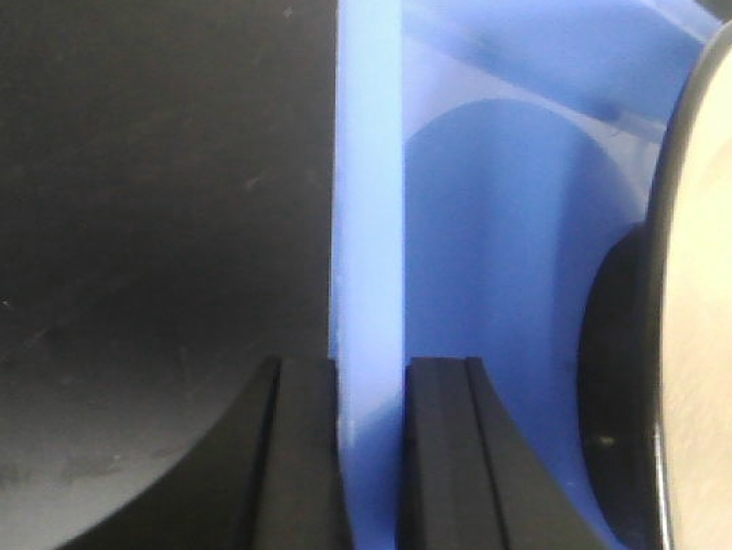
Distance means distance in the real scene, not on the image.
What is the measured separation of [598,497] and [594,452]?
0.01 metres

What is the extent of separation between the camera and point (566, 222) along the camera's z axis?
0.23 m

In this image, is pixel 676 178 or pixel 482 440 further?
pixel 676 178

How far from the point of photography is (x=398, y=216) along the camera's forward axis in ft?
0.37

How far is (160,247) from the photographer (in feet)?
1.03

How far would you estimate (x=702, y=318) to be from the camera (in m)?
0.20

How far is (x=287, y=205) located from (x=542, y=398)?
0.19 m

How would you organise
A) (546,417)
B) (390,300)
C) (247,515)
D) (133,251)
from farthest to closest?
(133,251), (546,417), (390,300), (247,515)

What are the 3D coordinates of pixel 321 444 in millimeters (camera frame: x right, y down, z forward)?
(-6, 21, 87)

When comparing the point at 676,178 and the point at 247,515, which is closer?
the point at 247,515

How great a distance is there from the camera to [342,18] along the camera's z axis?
0.12 m

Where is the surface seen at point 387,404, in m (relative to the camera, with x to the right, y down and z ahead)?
(0.003, 0.018, 0.098)

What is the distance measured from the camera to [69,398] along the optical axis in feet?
0.94

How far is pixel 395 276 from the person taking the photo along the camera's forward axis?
10.9 centimetres

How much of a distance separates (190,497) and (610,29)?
17.6 centimetres

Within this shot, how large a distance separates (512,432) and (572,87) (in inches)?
6.43

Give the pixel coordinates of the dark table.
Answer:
(133, 143)

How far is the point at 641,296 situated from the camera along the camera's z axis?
0.421 feet
